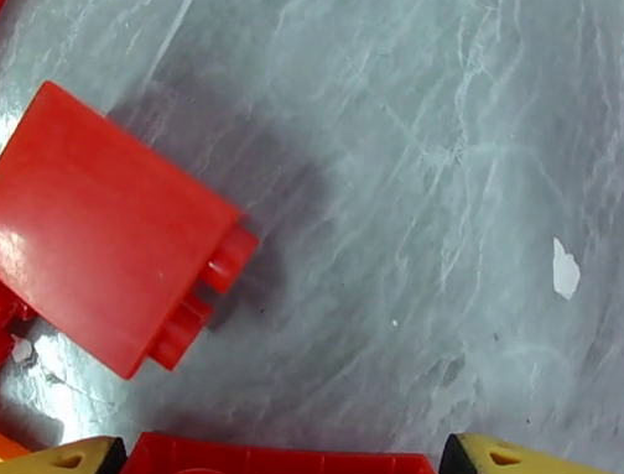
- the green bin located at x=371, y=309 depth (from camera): Green bin not visible.
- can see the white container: 0.
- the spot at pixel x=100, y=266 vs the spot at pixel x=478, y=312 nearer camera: The spot at pixel x=100, y=266.
